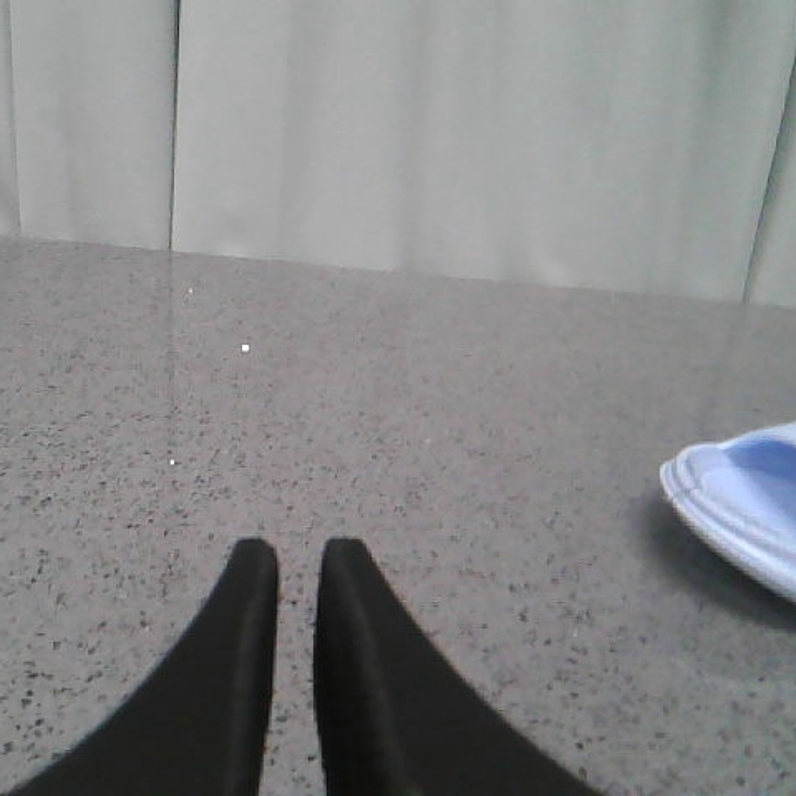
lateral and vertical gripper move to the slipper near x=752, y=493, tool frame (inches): right 7, then down 3
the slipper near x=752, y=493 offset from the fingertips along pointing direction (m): 0.17
